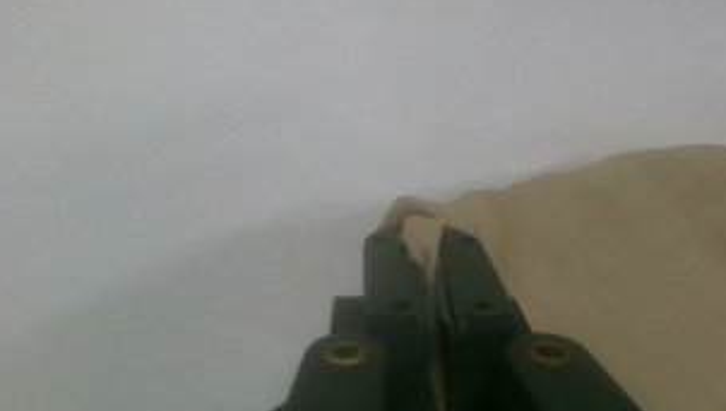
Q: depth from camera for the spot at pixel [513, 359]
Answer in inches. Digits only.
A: 2.7
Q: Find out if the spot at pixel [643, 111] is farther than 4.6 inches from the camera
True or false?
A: True
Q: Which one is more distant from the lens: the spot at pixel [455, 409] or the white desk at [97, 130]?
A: white desk at [97, 130]
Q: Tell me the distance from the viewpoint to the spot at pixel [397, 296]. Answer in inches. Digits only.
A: 3.4
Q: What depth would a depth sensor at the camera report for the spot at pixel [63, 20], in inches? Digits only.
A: 7.6
